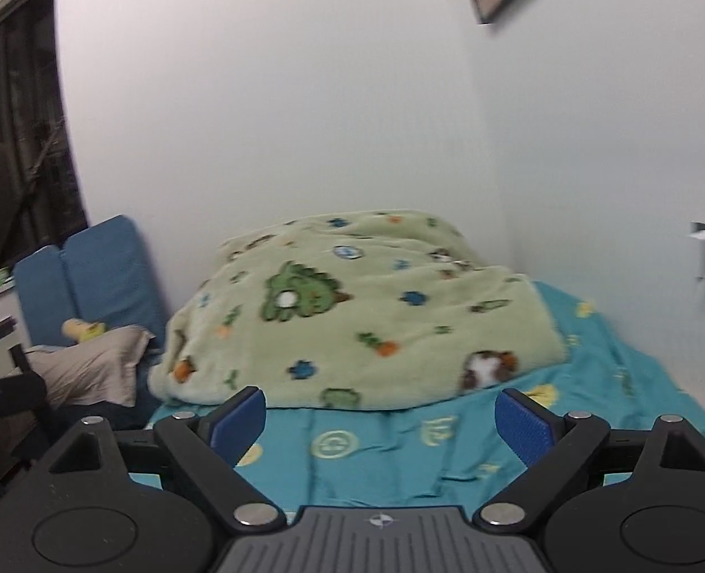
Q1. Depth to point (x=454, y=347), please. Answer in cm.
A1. 71.1

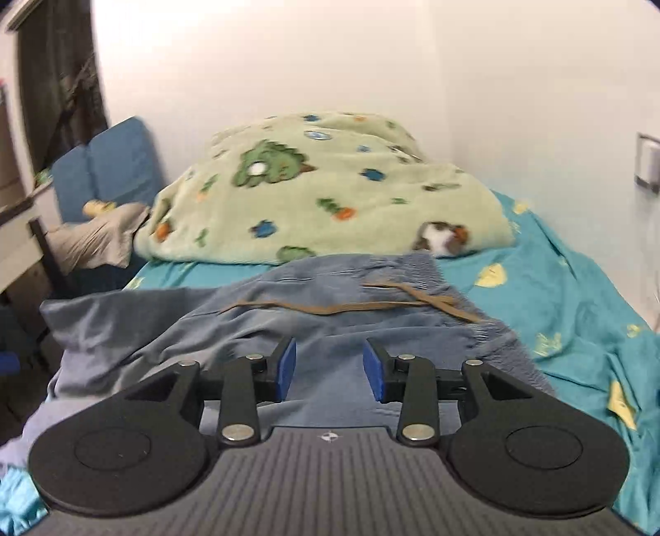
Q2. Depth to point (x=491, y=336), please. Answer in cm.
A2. 27.5

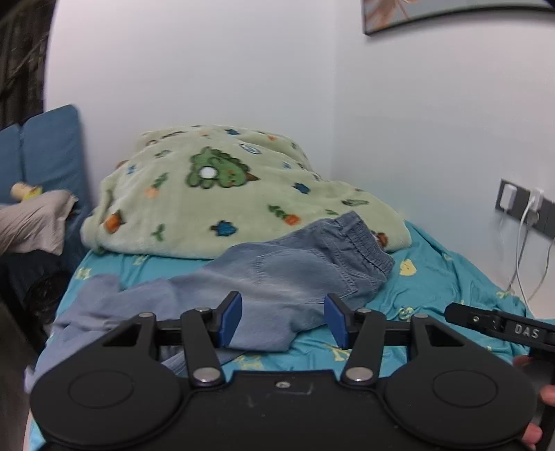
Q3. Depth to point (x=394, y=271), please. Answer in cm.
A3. 54.2

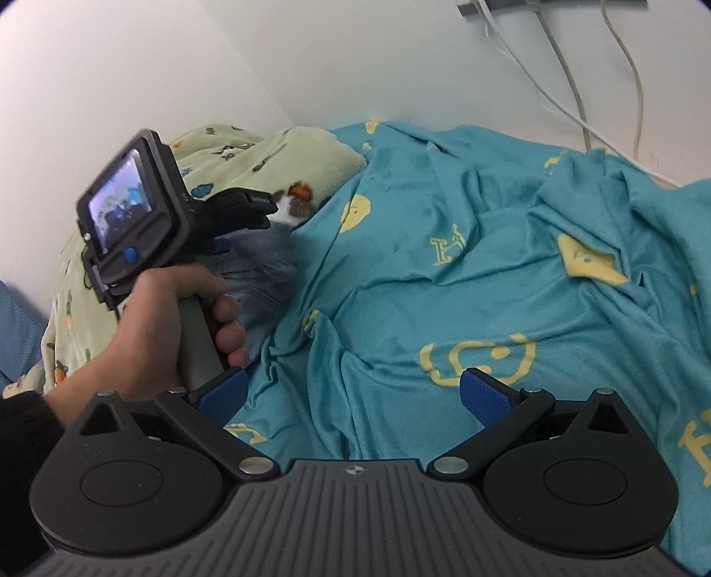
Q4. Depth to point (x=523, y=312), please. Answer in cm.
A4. 20.4

